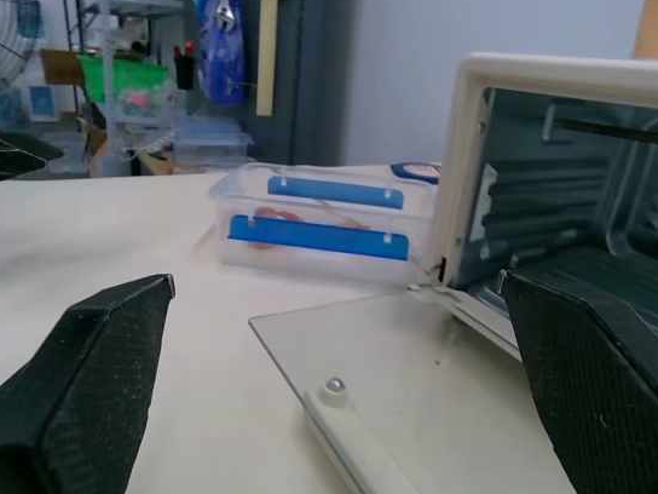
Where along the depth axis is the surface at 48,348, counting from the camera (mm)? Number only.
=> 66
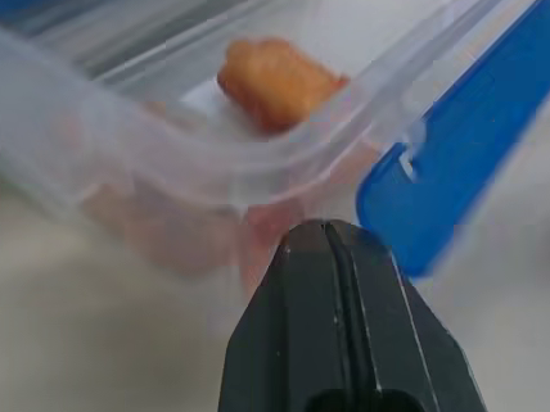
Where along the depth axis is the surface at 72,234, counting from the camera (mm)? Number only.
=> 186
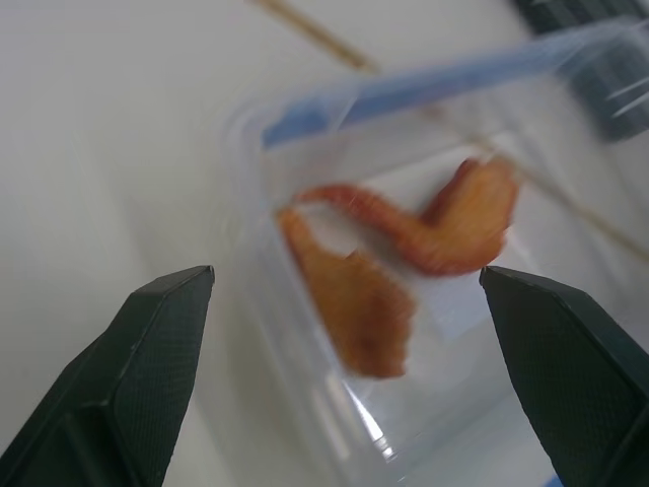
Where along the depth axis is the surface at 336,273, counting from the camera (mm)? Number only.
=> 133
